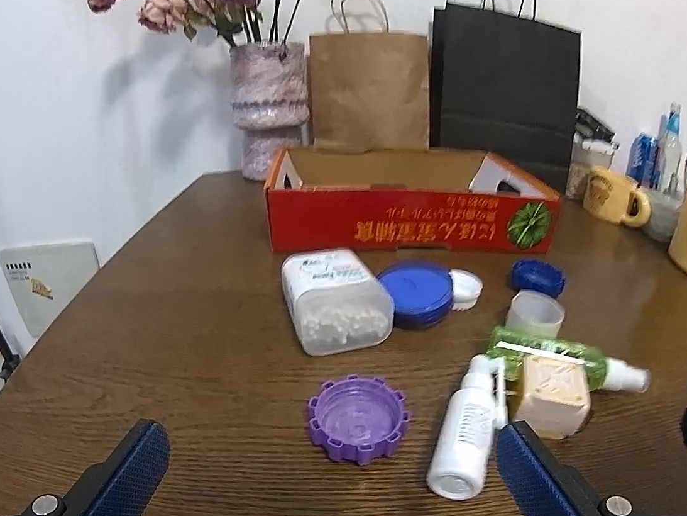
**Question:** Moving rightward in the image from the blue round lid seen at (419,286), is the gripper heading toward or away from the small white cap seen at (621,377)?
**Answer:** Toward.

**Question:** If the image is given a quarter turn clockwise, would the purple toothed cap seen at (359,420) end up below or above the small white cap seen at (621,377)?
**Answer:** Above.

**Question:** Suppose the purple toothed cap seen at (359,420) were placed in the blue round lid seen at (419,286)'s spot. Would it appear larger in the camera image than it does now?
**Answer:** No.

